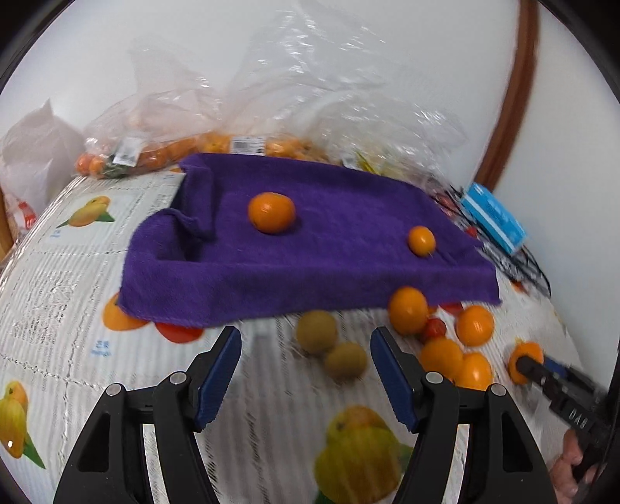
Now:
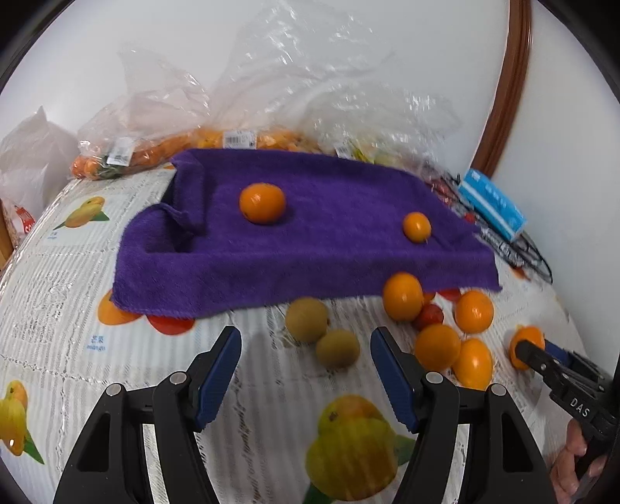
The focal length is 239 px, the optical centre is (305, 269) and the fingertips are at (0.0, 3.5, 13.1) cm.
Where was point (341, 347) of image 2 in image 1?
[349, 359]
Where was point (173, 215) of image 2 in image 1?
[182, 221]
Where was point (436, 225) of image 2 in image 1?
[441, 240]
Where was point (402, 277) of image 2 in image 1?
[408, 290]
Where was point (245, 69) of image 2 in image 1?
[257, 75]
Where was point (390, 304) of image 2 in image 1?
[395, 316]
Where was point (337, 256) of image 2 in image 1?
[345, 269]
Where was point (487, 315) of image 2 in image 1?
[488, 329]
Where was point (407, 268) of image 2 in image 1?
[413, 282]
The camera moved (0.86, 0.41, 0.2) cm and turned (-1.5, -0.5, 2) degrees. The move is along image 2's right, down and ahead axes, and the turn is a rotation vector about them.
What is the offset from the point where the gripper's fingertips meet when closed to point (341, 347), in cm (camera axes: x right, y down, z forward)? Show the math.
Match in image 1: (349, 359)
Lens distortion: too large to triangulate
Depth by eye ~ 12.7 cm
Right of the camera ~ 2.0 cm
Down from the camera ~ 4.3 cm
From the fingertips = (right, down, depth) - fingertips = (2.0, 4.3, 12.7) - (0.0, 3.5, 13.1) = (2.0, 0.8, -0.4) cm
Would closing now pinch that exact spot? maybe
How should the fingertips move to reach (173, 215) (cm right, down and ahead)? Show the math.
Match in image 1: (182, 221)
Lens distortion: too large to triangulate
Depth by eye ~ 15.9 cm
Right of the camera ~ -10.1 cm
Down from the camera ~ -4.1 cm
From the fingertips = (right, down, depth) - fingertips = (-10.1, -4.1, 15.9) - (0.0, 3.5, 13.1) = (-10.1, -7.6, 2.8) cm
Would closing now pinch that exact spot? no
